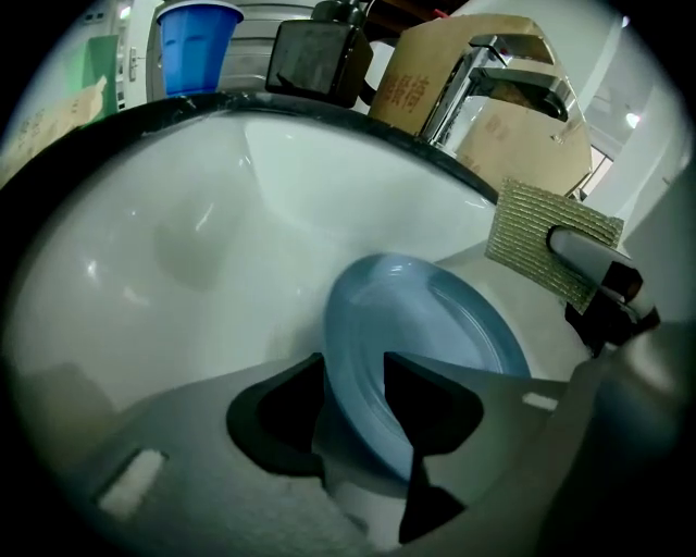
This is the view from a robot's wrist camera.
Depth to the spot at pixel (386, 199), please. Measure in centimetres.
16.8 cm.
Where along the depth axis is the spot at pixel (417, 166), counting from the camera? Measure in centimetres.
14.3 cm.
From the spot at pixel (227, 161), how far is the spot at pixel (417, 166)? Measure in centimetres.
16.9 cm.
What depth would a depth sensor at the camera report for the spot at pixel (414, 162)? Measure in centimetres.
14.0 cm.
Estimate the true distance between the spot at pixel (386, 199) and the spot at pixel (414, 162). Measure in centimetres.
4.8 cm.
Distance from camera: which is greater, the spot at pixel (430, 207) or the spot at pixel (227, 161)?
The spot at pixel (430, 207).
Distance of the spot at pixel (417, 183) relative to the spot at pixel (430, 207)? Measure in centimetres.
3.8 cm.
